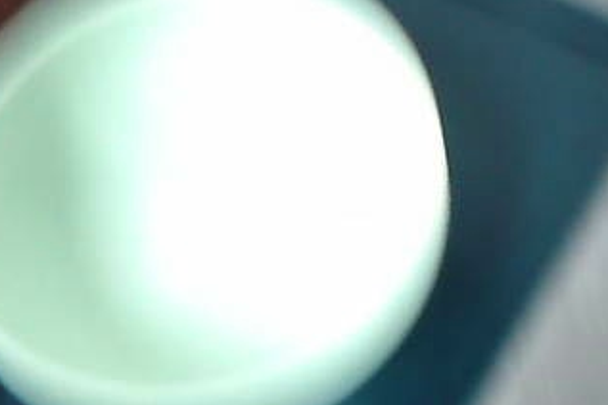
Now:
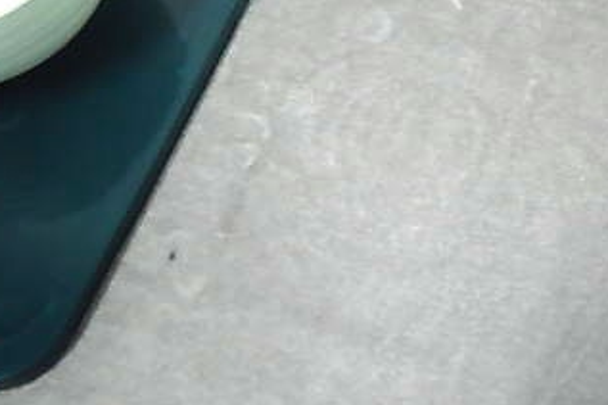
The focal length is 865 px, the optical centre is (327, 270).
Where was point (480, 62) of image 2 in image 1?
out of view
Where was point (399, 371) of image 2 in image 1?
out of view
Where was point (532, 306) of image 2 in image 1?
out of view
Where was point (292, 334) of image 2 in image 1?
out of view
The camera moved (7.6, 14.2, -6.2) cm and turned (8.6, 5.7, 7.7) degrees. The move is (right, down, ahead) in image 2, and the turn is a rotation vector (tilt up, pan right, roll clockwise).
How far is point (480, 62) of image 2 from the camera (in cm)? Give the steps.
In image 1: out of view, so can't triangulate
Depth ≈ 31.8 cm
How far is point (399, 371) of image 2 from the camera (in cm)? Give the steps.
In image 1: out of view, so can't triangulate
Depth ≈ 27.3 cm
